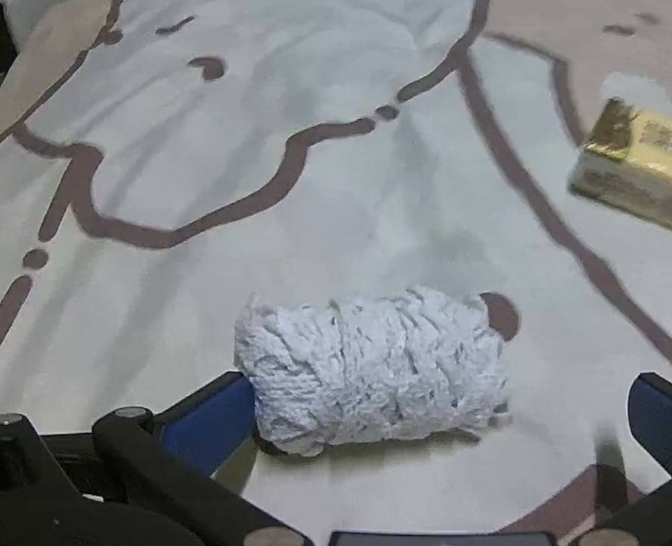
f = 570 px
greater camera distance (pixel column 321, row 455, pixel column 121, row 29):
pixel column 121, row 29
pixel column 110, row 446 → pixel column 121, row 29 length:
15 inches
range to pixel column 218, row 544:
3 inches
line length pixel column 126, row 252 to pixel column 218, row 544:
7 inches
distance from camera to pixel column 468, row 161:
10 inches
